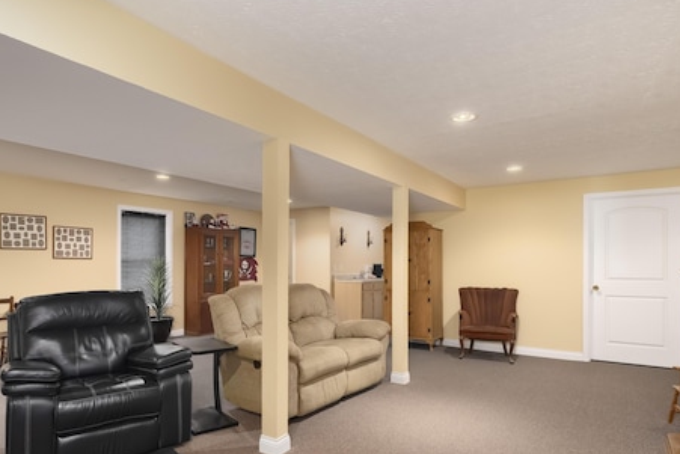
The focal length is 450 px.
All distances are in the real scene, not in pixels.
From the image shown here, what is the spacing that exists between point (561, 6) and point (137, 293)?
124 inches

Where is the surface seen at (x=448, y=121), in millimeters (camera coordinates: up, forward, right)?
(805, 3700, 818)

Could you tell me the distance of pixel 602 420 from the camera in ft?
12.2

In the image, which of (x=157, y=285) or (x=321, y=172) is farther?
(x=157, y=285)

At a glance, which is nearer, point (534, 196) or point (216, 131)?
point (216, 131)

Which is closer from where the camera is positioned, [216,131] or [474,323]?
[216,131]

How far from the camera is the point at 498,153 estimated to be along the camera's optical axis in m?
4.74

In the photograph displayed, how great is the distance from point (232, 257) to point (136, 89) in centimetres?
581

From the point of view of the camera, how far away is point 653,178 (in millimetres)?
5780

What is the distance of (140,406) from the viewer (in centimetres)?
258

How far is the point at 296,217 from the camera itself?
8.36 meters

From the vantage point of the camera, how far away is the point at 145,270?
6.81 metres

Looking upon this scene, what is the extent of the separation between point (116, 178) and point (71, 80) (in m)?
3.93

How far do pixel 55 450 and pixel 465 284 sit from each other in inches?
222

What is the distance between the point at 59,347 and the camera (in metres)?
2.76

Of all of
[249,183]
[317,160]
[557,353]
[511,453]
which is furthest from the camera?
[557,353]

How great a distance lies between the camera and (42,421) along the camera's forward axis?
2260mm

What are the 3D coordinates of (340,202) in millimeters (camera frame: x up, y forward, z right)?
(300, 5952, -25)

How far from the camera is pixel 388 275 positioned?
23.2 feet

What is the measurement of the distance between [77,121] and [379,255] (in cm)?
766

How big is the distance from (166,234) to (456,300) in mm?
4610

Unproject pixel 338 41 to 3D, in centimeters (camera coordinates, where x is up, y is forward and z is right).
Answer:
(93, 238, -2)

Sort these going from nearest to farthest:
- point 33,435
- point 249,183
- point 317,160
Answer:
point 33,435
point 317,160
point 249,183
